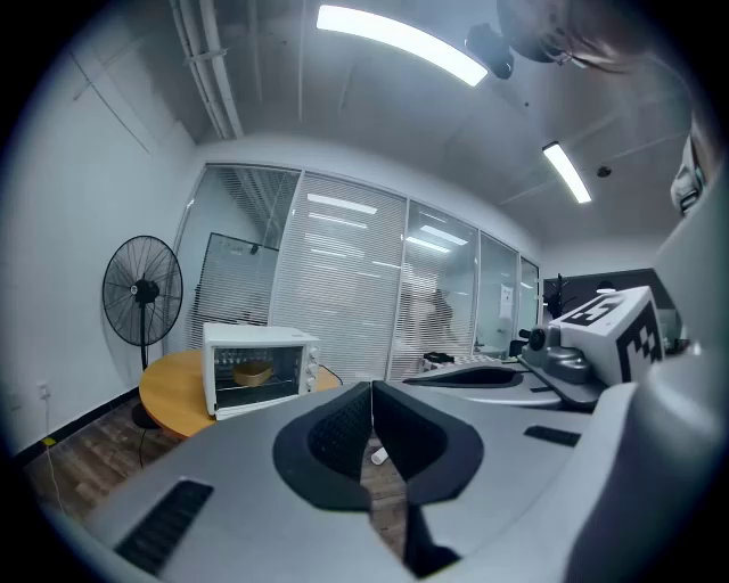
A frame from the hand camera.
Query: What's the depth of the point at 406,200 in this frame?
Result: 167 centimetres.
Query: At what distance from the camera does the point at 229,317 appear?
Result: 120 centimetres.
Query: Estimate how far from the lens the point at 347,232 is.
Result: 148 centimetres.
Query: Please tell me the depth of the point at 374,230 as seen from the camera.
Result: 155 centimetres.
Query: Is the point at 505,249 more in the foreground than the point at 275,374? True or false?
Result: False.
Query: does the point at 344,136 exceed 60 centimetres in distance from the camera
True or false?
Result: True.
